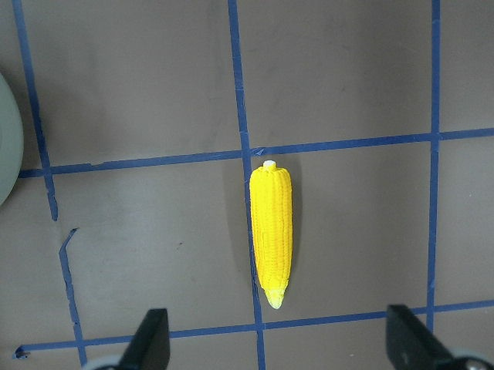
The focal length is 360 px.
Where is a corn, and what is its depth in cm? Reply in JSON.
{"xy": [270, 184], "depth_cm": 40.2}
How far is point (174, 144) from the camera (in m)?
0.437
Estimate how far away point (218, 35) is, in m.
0.415
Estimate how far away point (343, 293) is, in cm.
48.4
